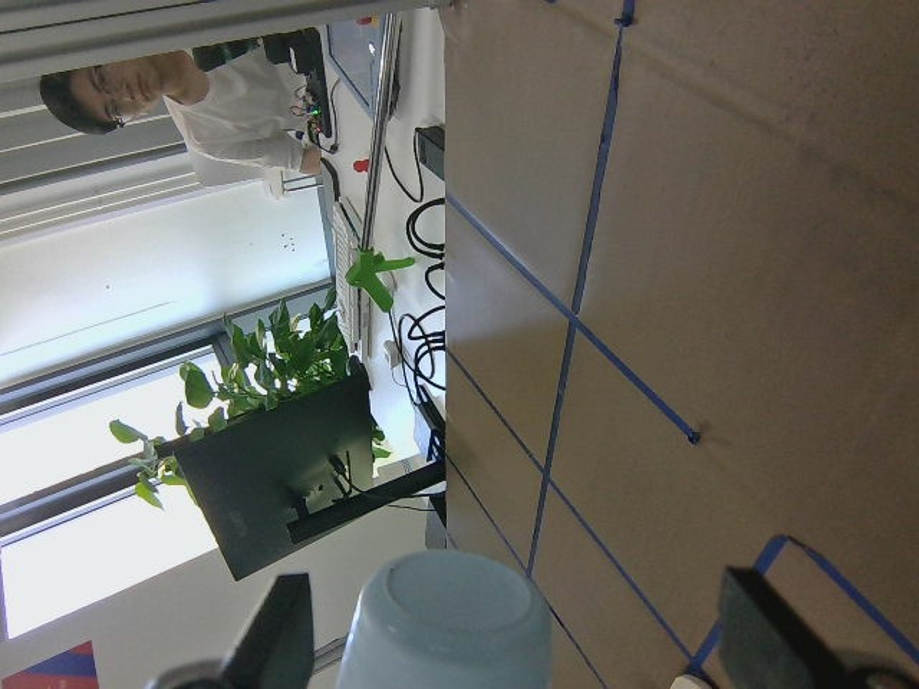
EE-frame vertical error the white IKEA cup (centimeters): down 1.3
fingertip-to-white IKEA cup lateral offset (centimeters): left 1.6
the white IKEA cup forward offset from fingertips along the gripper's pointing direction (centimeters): 1.1
